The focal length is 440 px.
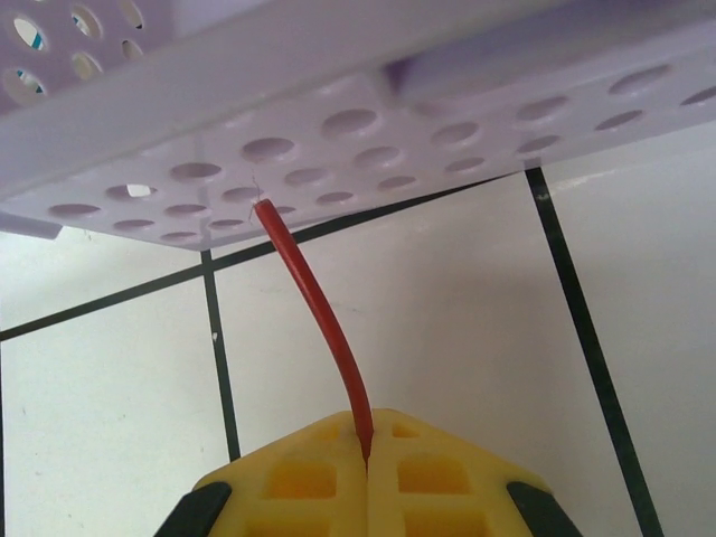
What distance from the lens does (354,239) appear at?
0.125 m

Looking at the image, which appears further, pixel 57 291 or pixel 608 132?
pixel 57 291

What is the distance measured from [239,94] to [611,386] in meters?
0.098

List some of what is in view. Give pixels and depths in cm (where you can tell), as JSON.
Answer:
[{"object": "thin red wire", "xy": [319, 297]}, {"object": "white tiled tabletop", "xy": [470, 336], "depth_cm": 11.1}]

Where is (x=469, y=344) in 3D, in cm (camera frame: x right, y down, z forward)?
(2.8, 1.8, 11.0)

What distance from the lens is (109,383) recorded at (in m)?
0.147

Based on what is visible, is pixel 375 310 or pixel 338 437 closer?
pixel 338 437

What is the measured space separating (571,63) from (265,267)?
96mm

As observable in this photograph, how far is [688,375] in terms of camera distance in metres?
0.094

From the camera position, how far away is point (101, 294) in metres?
0.154

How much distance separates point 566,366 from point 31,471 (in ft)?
0.580

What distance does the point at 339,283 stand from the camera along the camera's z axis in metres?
0.124

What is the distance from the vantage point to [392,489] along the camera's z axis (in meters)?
0.062

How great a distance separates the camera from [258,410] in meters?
0.127

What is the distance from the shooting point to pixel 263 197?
0.097 meters

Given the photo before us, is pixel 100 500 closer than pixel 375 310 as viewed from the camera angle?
No

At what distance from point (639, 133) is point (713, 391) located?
5.8cm

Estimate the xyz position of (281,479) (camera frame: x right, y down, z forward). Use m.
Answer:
(-0.012, 0.034, 0.072)
